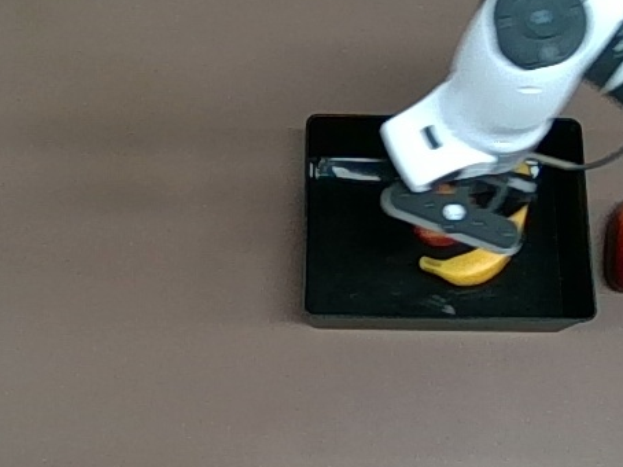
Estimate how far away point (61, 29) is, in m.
1.21
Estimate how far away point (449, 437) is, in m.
1.03
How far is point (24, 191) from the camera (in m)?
1.13
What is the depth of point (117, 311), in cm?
107.8
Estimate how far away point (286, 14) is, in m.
1.21
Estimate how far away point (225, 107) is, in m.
1.17
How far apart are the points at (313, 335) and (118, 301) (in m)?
0.24
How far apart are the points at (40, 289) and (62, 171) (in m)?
0.16
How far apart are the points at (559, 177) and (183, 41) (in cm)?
52.0
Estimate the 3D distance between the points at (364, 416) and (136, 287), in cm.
31.4
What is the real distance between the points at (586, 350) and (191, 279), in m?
0.48
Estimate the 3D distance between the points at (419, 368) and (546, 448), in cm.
16.9
